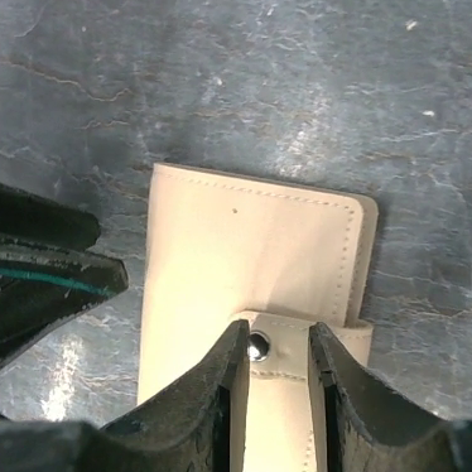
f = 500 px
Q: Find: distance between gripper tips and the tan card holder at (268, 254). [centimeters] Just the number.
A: 2.6
